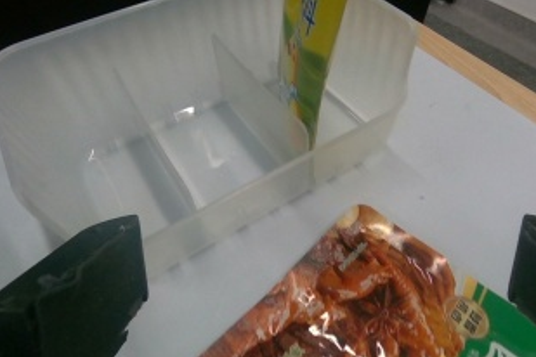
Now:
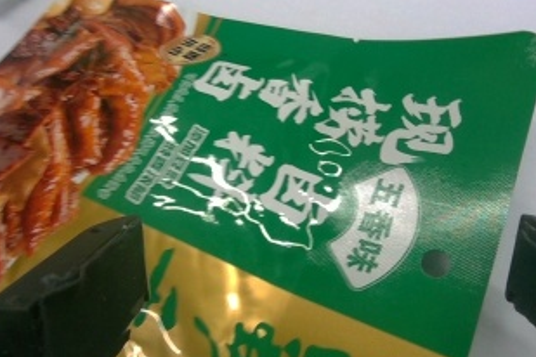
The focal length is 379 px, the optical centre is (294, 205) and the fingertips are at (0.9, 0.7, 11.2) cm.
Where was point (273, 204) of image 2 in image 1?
out of view
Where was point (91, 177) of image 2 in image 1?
out of view
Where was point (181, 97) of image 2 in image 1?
out of view
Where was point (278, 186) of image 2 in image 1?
out of view
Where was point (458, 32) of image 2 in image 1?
out of view
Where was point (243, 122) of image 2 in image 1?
out of view
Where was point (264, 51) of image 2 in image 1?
[526, 341]
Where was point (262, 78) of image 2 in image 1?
out of view
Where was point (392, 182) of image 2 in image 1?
out of view
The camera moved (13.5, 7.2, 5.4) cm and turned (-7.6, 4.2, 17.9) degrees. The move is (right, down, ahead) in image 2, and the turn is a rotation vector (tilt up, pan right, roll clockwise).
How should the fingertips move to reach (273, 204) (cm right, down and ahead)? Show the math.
Match in image 1: out of view, so can't triangulate
Estimated depth ≈ 12.5 cm
Right of the camera = (x - centre x) * depth / focal length = (273 - 294) * 12.5 / 379 = -0.7 cm
Down from the camera = (y - centre y) * depth / focal length = (204 - 205) * 12.5 / 379 = 0.0 cm
Offset = (right, down, depth) - fingertips = (-0.7, 0.0, 12.5) - (0.9, 0.7, 11.2) = (-1.6, -0.7, 1.3) cm
Between the fingers? maybe
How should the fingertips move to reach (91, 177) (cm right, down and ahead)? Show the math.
Match in image 1: out of view, so can't triangulate
Estimated depth ≈ 13.7 cm
Right of the camera = (x - centre x) * depth / focal length = (91 - 294) * 13.7 / 379 = -7.3 cm
Down from the camera = (y - centre y) * depth / focal length = (177 - 205) * 13.7 / 379 = -1.0 cm
Offset = (right, down, depth) - fingertips = (-7.3, -1.0, 13.7) - (0.9, 0.7, 11.2) = (-8.2, -1.7, 2.5) cm
Between the fingers? no
